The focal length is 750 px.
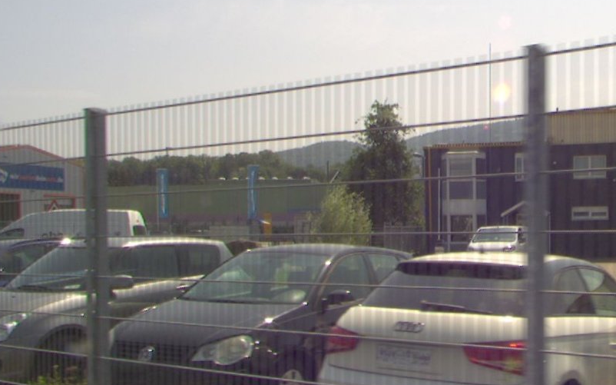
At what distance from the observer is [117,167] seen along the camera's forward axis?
4.11m

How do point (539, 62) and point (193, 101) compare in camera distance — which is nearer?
point (539, 62)

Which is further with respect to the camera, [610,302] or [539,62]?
[539,62]

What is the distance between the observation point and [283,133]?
332 centimetres

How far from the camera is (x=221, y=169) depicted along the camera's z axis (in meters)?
3.53

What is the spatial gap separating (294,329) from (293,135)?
0.79 metres

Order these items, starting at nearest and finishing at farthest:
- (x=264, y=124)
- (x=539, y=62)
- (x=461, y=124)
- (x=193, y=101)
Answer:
1. (x=539, y=62)
2. (x=461, y=124)
3. (x=264, y=124)
4. (x=193, y=101)

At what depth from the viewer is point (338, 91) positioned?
3041 millimetres

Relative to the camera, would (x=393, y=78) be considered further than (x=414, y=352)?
No

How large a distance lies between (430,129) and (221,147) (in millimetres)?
1053

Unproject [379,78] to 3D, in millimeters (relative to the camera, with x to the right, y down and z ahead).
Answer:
(284, -424, 2958)

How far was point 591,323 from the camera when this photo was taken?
479 centimetres

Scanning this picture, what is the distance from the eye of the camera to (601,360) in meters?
4.76

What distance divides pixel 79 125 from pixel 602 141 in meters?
41.2

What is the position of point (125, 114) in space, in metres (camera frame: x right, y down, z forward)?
(-0.86, -0.36, 3.95)

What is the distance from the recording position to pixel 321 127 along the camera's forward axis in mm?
3200

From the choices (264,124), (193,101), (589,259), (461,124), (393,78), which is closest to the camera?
(589,259)

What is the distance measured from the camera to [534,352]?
412 cm

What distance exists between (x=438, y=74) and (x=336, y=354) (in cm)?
252

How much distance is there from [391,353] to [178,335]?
1396 mm

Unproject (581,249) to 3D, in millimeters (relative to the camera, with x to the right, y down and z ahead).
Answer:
(907, 178, 2392)

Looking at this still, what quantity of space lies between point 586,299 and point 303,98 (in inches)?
58.2

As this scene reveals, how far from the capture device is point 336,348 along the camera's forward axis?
16.3 feet
